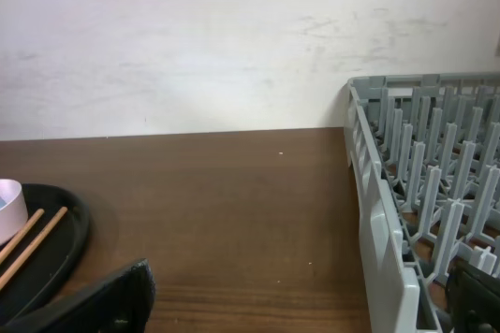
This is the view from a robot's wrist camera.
From fingertips to the round black tray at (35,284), what's the distance in mm?

348

